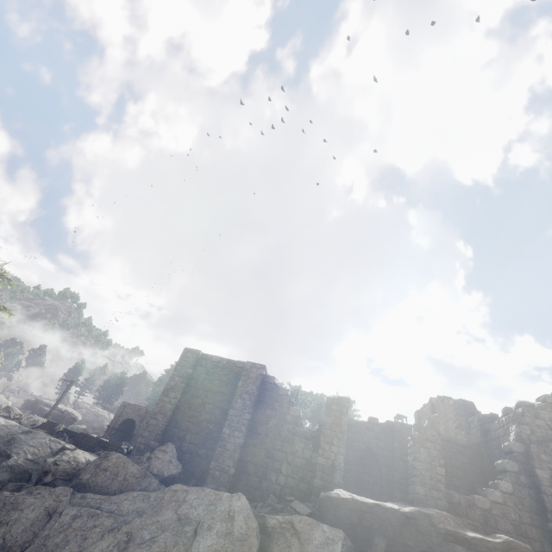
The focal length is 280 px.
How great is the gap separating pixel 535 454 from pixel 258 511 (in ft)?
44.3

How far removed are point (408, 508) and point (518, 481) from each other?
21.6 feet

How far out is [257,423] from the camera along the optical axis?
625 inches

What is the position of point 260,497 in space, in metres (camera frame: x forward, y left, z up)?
(13.73, 0.75, -11.00)

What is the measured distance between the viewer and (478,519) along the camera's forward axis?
12.4 meters

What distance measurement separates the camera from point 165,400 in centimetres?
1708

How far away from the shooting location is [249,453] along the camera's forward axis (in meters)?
14.9

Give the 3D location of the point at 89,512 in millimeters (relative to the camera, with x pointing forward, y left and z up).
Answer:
(10664, 7215, -9148)

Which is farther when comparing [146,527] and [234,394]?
[234,394]

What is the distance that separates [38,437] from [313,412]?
239 feet

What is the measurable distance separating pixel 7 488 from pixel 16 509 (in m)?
2.95

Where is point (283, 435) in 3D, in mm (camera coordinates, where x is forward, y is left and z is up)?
(15352, -408, -8899)

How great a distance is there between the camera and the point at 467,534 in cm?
1038

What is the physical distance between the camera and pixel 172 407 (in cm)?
1677

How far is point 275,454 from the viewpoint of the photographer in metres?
14.8

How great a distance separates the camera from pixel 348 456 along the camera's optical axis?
60.9 feet

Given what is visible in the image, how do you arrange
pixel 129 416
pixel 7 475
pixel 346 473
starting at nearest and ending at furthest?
pixel 7 475, pixel 346 473, pixel 129 416

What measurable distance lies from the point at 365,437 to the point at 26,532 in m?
18.0

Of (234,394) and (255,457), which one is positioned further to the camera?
(234,394)

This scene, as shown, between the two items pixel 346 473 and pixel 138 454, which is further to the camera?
pixel 346 473

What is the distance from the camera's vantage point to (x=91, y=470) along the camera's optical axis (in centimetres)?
1327

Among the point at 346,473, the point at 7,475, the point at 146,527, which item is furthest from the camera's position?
the point at 346,473

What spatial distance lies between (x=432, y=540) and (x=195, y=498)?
8.91 m
